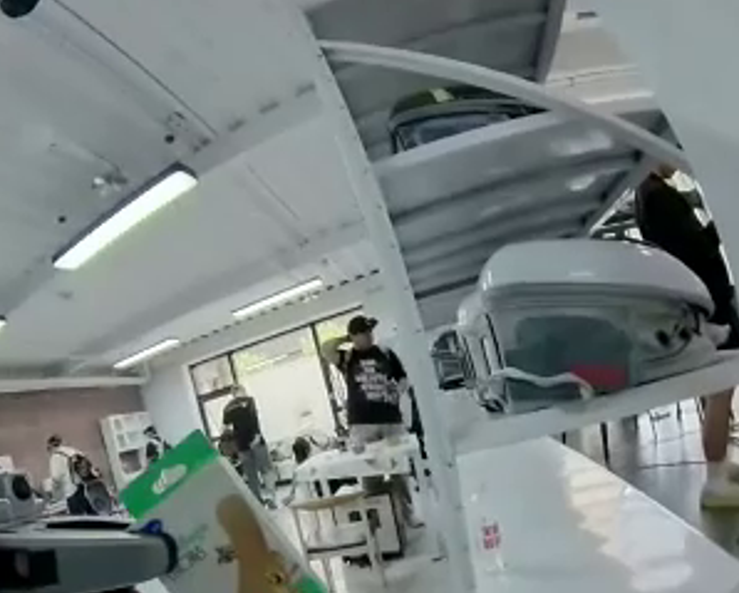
The range from the camera to the surface at <135, 398> is 411 cm.
In this image, the depth of the surface at <291, 557> is roughly 15 cm.
In the depth comparison of the surface at <370, 286> and the surface at <187, 90>, the closer one is the surface at <187, 90>.
In this image, the depth of the surface at <321, 192> is roughly 338 cm.
In this image, the depth of the surface at <333, 207> is roughly 368 cm.
